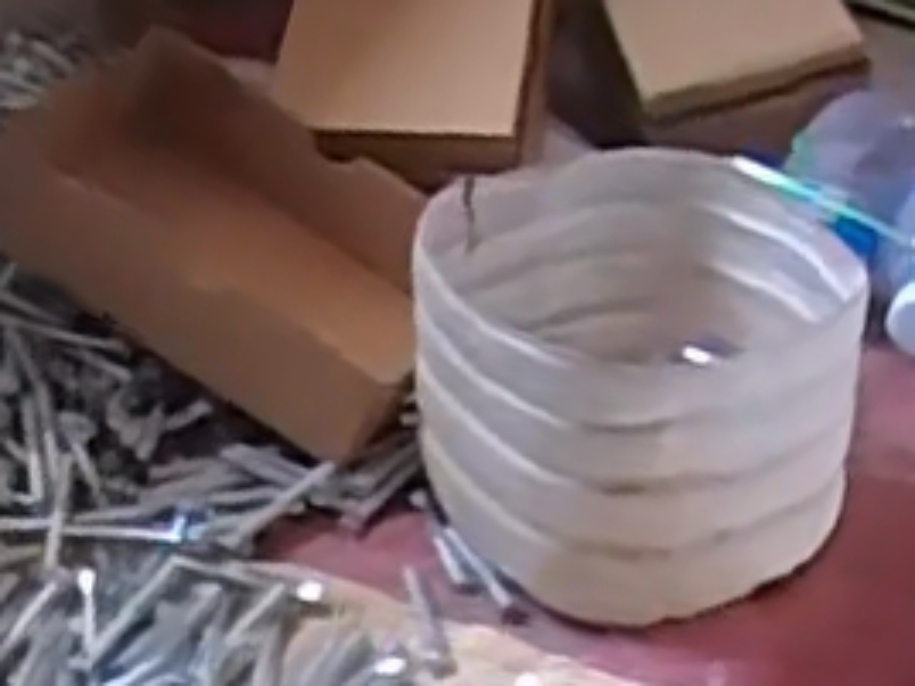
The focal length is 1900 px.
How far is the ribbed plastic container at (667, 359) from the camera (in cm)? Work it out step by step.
Edges: (641, 148), (641, 629)
Physical size ≈ 18.7 cm
Size in pixels = 629 − 148 = 481 px
Distance from the camera = focal length × physical size / size in pixels = 1900 × 18.7 / 481 = 73.9 cm
